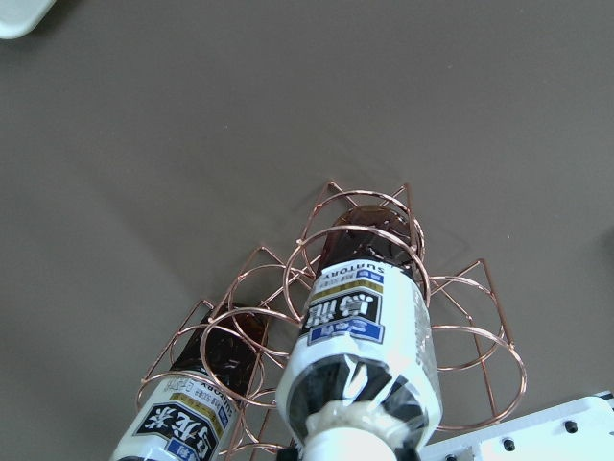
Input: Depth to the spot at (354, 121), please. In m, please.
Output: around 0.330 m
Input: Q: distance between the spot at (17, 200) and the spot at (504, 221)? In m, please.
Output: around 0.422 m
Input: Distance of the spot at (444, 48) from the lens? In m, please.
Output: around 0.300 m
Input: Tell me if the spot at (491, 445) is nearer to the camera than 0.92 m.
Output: yes
